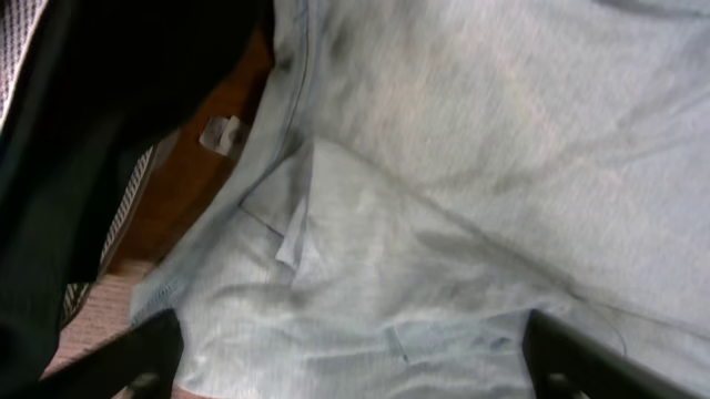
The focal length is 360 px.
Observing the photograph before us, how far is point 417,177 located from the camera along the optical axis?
0.608 ft

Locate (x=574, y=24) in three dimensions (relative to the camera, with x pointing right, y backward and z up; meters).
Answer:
(0.116, -0.189, 0.093)

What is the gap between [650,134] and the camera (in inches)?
7.87

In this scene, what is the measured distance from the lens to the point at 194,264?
175 millimetres

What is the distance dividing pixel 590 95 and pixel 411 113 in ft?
0.331

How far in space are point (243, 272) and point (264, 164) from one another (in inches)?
2.14

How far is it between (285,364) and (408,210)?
0.335ft

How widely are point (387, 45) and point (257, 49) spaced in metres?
0.063

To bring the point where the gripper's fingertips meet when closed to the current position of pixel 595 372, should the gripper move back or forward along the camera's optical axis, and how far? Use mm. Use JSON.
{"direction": "back", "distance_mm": 28}

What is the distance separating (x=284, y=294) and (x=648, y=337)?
0.702ft

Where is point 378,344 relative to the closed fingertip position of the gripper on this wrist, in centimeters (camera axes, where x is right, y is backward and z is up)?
(1.3, -9.6, -4.3)

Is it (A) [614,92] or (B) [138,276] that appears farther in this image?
(A) [614,92]

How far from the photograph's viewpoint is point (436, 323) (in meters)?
0.193

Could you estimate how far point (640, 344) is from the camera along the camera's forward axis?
21.1 cm

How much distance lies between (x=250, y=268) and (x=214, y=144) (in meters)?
0.063

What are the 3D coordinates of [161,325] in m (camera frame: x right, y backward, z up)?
(-0.046, -0.085, -0.030)

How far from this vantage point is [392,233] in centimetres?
18.6

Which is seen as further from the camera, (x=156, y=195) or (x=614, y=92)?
(x=614, y=92)

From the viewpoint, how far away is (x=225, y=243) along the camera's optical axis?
6.93 inches

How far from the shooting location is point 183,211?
6.75 inches

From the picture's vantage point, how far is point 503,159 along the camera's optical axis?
19.0 centimetres

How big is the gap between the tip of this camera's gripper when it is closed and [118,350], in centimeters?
5.2

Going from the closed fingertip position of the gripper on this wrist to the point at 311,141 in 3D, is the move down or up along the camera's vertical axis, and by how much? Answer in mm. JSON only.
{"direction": "up", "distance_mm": 63}

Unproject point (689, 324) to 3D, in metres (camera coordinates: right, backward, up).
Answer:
(0.200, -0.214, -0.074)

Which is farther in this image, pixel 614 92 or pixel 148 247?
pixel 614 92
